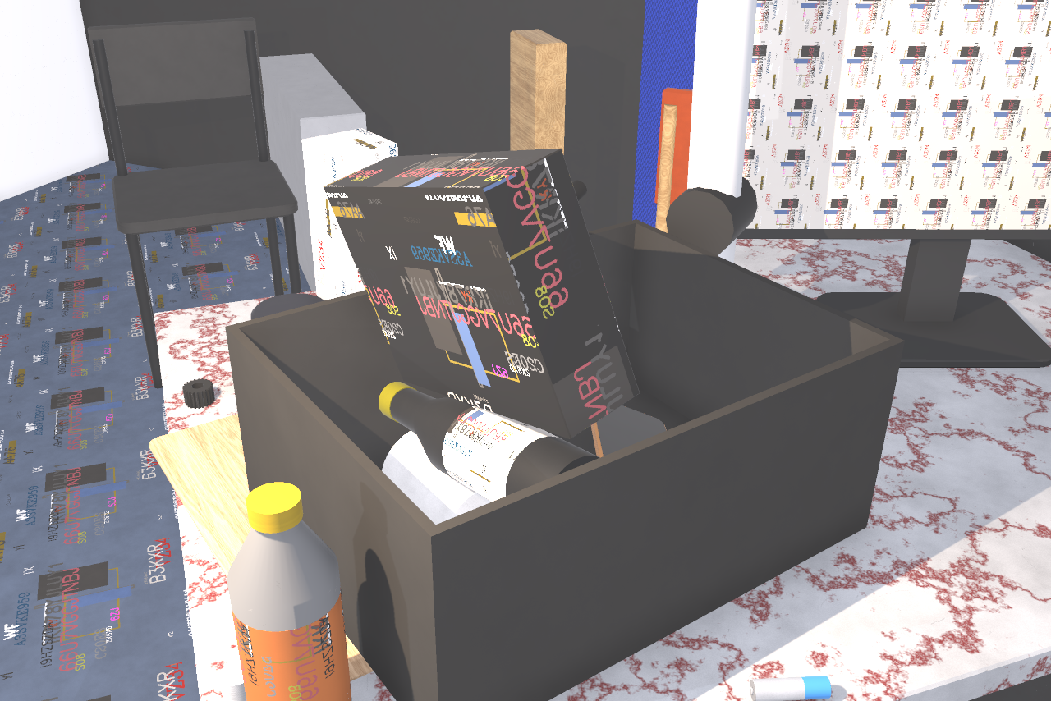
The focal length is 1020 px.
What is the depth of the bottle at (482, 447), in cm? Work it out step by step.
Real span ≈ 5.4 cm
Edges: (468, 487), (494, 413)
Apparent span = √((494 - 468)² + (487 - 413)²) = 78 px
Distance from the camera = focal length · real span / apparent span = 1020 · 5.4 / 78 = 70.6 cm
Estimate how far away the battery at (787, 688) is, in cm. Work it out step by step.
Real span ≈ 5.3 cm
Edges: (749, 690), (830, 686)
Apparent span = √((830 - 749)² + (690 - 686)²) = 81 px
Distance from the camera = focal length · real span / apparent span = 1020 · 5.3 / 81 = 66.7 cm
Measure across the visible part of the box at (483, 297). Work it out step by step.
Real span ≈ 19.0 cm
Edges: (437, 154), (524, 423)
Apparent span = √((524 - 437)² + (423 - 154)²) = 283 px
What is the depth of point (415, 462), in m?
0.786
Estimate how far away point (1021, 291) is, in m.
1.238
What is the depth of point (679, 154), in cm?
213.2
